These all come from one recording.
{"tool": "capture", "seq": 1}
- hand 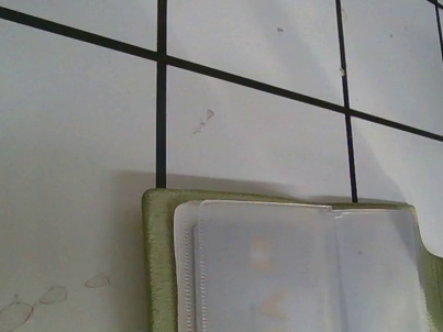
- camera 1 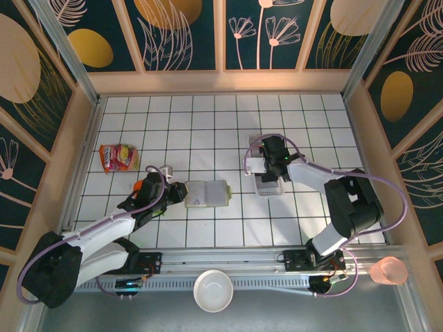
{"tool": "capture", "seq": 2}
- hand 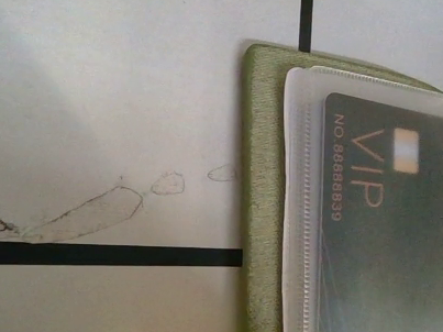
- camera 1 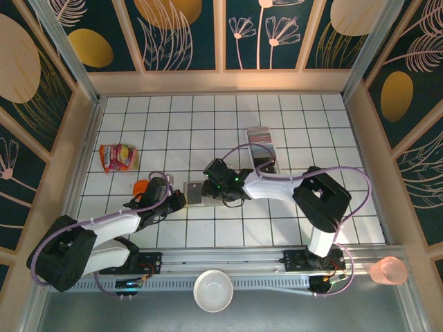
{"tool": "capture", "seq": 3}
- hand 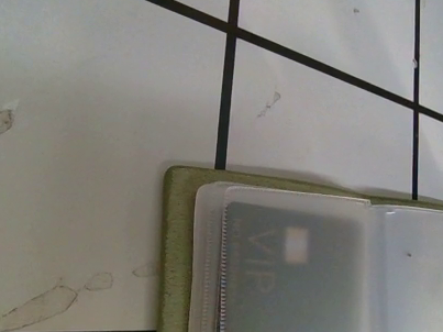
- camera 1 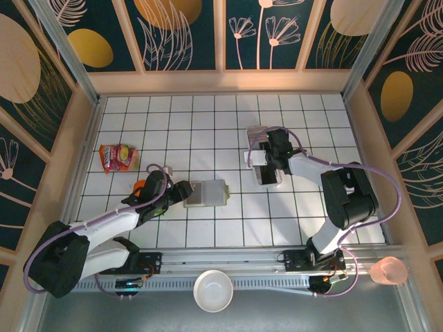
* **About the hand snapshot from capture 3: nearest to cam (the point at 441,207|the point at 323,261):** the point at 323,261
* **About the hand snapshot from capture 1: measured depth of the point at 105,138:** 14.9 cm
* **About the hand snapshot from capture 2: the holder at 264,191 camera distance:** 9.8 cm
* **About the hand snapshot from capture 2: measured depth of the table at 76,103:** 8.5 cm
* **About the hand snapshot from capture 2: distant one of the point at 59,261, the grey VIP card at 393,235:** the grey VIP card at 393,235
